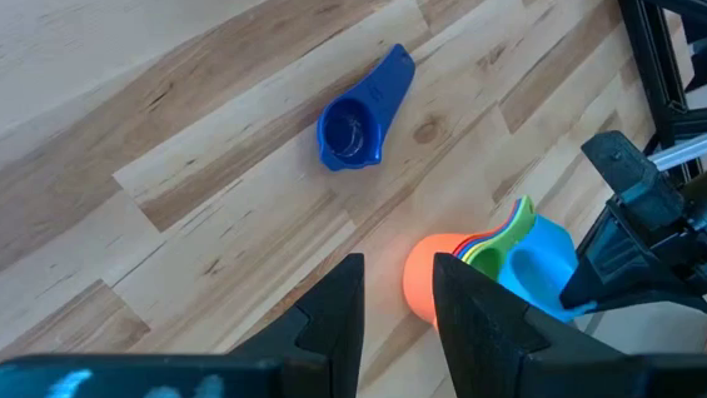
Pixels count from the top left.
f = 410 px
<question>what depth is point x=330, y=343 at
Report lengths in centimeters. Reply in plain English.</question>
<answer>The camera sees point x=330, y=343 at a depth of 6.0 centimeters.</answer>
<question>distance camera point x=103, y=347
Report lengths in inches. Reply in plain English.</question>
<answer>Point x=103, y=347 lies at roughly 9.4 inches from the camera.</answer>
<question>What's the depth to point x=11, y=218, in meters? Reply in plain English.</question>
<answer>Measured from the camera, point x=11, y=218 is 0.216 meters away.</answer>
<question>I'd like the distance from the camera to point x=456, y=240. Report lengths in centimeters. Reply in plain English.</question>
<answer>Point x=456, y=240 lies at roughly 32.1 centimeters from the camera.</answer>
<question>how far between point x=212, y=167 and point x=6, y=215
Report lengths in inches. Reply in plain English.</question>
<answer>Point x=6, y=215 lies at a distance from point x=212, y=167 of about 4.2 inches.</answer>
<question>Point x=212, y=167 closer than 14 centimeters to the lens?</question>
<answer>No.</answer>
